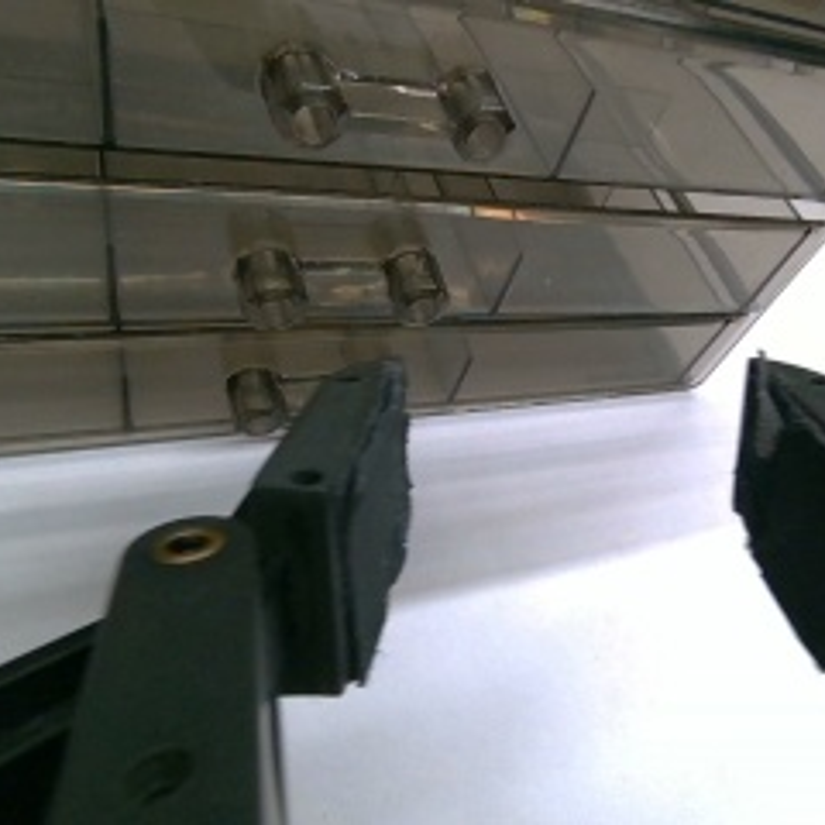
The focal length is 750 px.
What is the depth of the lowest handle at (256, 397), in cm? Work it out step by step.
True span ≈ 1.4 cm
Endpoints: (247, 368), (267, 433)
Span in the image = √((267 − 247)² + (433 − 368)²) = 68 px
Distance from the camera = focal length × true span ÷ span in the image = 750 × 1.4 ÷ 68 = 15.4 cm
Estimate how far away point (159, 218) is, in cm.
11.3
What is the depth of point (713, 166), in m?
0.15
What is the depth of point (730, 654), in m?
0.18
